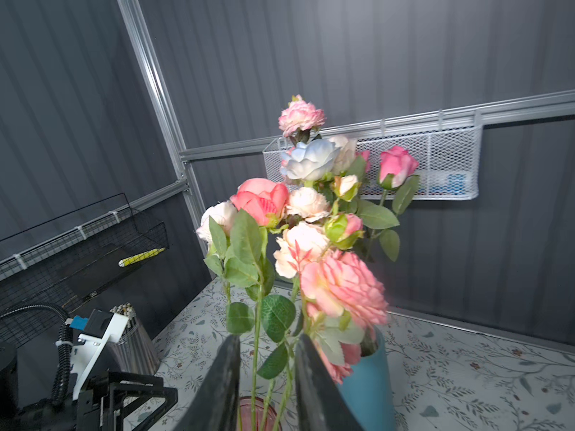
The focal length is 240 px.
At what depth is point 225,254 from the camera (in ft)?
0.973

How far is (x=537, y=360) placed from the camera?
524mm

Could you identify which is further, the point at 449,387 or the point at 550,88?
the point at 449,387

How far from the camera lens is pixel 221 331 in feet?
2.385

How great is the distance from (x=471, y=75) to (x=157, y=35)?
2.704ft

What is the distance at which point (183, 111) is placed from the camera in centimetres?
78.5

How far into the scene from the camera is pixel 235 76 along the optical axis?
25.40 inches

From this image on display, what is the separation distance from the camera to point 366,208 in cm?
37.9

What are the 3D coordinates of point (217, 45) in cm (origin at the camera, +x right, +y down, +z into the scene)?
(-18.9, -42.9, 63.2)

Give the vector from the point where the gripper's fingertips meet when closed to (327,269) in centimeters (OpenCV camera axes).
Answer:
(3.9, -0.7, 11.1)

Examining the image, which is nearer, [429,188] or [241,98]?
[429,188]

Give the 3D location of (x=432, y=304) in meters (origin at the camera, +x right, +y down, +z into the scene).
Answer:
(0.364, 0.208, 0.643)

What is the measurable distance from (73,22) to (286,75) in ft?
1.891

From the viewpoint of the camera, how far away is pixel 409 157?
35.9 centimetres

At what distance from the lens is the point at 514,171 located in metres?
0.469

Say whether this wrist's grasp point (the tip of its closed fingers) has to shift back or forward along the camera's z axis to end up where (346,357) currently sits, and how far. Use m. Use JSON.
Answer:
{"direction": "forward", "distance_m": 0.119}

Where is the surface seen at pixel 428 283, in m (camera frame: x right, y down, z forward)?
(0.343, 0.155, 0.624)

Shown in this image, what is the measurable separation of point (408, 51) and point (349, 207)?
312 millimetres

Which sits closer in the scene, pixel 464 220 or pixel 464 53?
pixel 464 53

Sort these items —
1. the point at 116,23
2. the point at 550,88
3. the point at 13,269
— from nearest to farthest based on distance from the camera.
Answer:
the point at 550,88
the point at 13,269
the point at 116,23

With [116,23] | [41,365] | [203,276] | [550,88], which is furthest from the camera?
[203,276]

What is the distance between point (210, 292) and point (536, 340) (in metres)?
0.888

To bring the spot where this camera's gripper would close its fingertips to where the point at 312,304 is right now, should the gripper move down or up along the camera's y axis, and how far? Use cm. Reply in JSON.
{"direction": "down", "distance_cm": 2.7}

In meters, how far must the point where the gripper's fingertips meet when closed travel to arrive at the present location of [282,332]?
0.139

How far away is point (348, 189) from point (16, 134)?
72.7 cm

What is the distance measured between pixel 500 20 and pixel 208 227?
534mm

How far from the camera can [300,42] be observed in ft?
1.758
